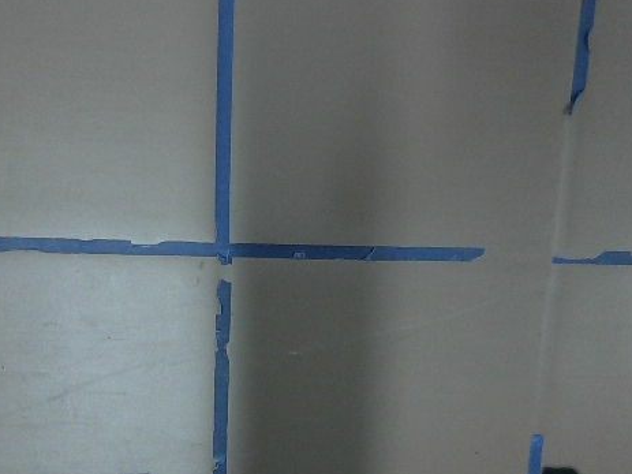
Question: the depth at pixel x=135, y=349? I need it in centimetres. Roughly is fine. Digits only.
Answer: 44

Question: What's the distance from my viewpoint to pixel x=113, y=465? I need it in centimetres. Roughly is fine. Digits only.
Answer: 45

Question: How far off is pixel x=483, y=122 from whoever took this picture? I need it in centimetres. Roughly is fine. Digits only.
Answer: 45

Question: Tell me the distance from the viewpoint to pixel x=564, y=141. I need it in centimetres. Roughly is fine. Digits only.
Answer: 46

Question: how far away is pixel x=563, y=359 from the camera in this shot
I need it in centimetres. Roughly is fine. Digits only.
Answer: 48

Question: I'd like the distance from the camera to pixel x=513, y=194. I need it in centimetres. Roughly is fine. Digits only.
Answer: 46

